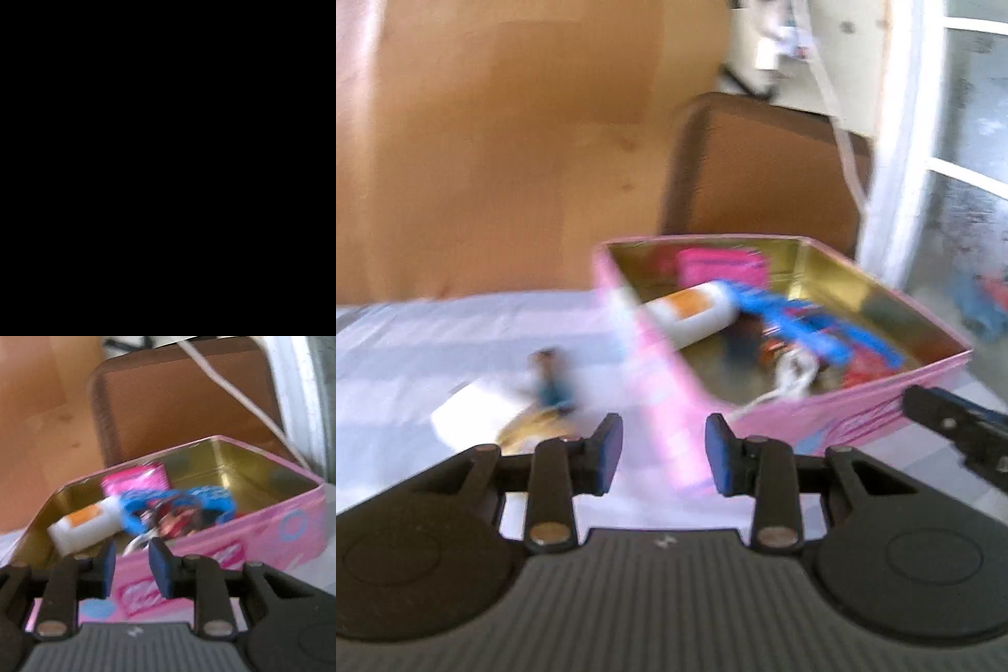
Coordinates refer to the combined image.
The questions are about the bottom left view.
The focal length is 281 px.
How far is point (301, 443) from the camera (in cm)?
52.0
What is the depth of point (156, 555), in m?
0.112
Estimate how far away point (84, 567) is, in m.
0.091
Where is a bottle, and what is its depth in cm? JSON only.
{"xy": [86, 525], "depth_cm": 36.2}
